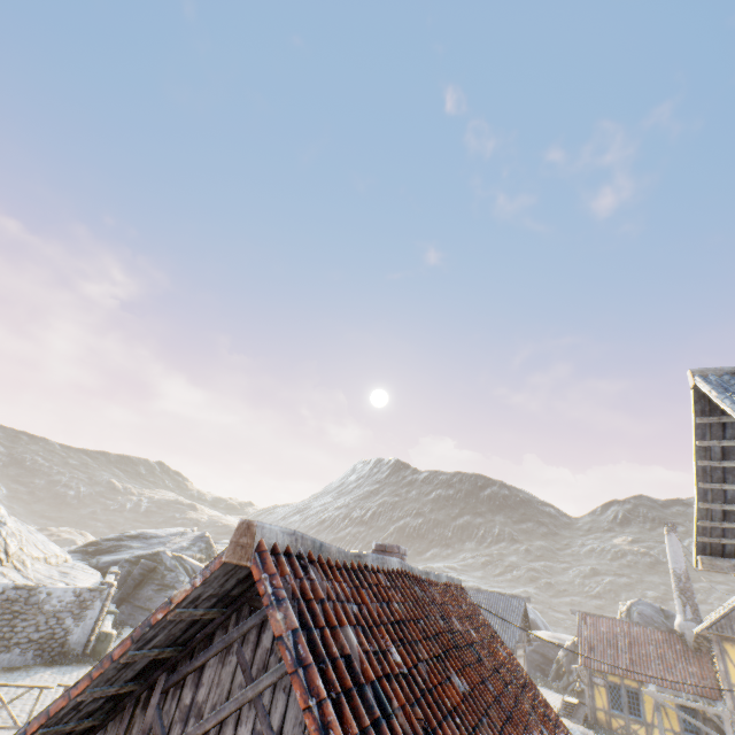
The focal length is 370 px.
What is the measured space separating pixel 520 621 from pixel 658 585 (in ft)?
242

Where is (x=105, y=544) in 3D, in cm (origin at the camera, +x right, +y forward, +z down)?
(-2490, 3488, 1684)

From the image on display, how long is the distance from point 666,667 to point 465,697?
27586 millimetres

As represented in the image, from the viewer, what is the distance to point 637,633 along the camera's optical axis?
23.6 m

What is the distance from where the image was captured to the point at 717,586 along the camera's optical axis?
245ft

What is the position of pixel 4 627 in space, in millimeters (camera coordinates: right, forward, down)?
(-15106, 15273, 10811)

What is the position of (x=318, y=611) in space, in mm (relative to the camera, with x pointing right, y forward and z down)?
(-382, 2877, 1910)

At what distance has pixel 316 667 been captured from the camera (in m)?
2.46

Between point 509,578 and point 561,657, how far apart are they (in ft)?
180

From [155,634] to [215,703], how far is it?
77 cm

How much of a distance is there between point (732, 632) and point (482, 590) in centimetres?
1482

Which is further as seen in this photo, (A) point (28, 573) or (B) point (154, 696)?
(A) point (28, 573)

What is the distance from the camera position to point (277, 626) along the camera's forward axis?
2.51m

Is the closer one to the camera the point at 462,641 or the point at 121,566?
the point at 462,641

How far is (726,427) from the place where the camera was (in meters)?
6.68

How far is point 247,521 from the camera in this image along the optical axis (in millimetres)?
3012

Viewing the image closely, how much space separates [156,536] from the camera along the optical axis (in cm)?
3562

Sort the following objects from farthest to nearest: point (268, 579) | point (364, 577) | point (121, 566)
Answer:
point (121, 566), point (364, 577), point (268, 579)

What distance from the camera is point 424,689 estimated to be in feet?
11.1

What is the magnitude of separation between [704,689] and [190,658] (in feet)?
97.7

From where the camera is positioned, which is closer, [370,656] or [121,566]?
[370,656]

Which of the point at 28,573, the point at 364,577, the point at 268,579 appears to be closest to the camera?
the point at 268,579

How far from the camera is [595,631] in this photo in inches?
963
